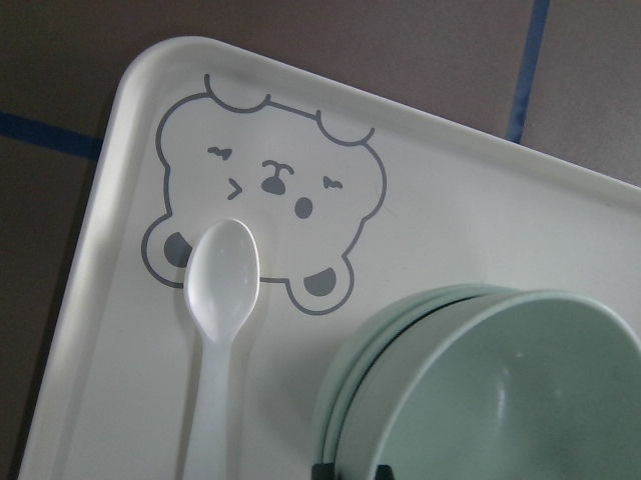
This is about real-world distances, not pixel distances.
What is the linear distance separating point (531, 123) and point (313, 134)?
129mm

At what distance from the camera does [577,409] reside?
19.3 centimetres

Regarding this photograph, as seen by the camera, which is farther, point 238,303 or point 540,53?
point 540,53

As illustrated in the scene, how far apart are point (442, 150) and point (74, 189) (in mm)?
180

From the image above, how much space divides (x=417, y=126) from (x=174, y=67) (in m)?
0.122

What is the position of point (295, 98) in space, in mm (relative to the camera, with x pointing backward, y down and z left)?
(-227, -70, 12)

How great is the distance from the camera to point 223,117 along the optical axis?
0.218m

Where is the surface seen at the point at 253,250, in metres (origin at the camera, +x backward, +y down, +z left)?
(-0.218, 0.004, 0.031)

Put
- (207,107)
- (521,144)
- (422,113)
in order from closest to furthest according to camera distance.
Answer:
(207,107), (422,113), (521,144)

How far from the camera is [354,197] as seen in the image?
9.29 inches

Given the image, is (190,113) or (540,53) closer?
(190,113)

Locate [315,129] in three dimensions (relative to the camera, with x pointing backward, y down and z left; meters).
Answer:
(-0.230, -0.056, 0.002)

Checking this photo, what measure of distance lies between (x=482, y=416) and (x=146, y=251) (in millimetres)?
165

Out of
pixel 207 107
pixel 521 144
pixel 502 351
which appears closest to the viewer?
pixel 502 351

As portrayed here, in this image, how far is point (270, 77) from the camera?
0.728 ft

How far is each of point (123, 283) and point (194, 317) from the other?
35mm

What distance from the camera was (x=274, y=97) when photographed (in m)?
0.224

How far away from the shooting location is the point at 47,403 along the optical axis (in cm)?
19.6

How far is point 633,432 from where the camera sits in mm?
181

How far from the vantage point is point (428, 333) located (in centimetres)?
17.0

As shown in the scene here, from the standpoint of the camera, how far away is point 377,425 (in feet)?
0.499

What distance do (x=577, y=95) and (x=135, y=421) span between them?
29.5 cm
